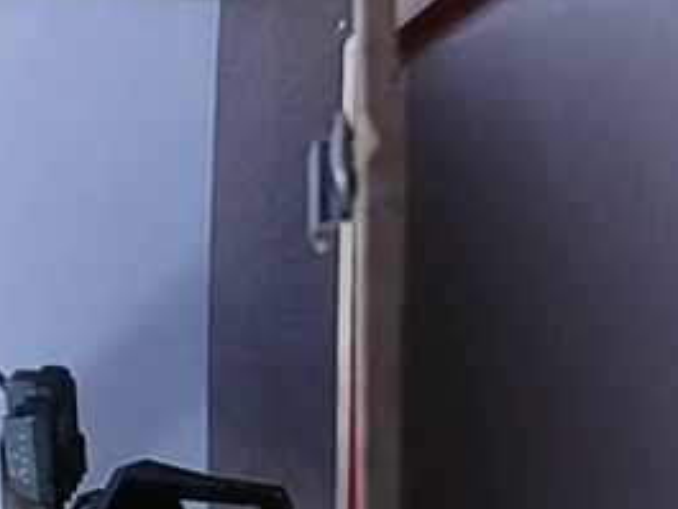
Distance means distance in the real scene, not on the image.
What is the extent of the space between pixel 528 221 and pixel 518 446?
6.9cm

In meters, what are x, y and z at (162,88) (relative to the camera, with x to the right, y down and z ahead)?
(-0.173, -0.166, 0.838)

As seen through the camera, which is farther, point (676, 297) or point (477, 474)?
point (477, 474)

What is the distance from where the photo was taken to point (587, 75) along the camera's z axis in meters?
0.23

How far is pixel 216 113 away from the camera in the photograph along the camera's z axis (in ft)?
2.65

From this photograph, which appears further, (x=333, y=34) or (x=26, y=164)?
(x=26, y=164)

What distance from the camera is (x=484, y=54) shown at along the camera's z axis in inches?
11.46

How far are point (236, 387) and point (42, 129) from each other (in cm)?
33.6

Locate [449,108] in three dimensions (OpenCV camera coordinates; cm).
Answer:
(4.0, -5.4, 31.4)

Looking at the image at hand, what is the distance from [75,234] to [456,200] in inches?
22.30

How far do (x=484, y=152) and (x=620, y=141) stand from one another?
0.08m

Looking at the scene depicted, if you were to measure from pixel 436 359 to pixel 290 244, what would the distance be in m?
0.22

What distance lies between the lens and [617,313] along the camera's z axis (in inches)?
8.48

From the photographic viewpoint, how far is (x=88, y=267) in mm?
794

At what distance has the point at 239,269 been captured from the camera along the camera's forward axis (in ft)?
2.18

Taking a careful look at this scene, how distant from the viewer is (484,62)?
0.954ft

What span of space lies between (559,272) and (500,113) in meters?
0.06

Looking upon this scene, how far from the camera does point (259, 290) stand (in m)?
0.60

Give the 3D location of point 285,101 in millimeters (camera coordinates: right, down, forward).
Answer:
(-35, -100, 560)

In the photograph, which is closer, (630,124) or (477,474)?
(630,124)

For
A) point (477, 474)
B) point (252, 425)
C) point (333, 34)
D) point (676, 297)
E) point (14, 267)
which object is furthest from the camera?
point (14, 267)

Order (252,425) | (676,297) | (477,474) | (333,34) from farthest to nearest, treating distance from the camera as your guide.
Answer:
(252,425) > (333,34) > (477,474) > (676,297)

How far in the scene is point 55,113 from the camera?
2.647 ft
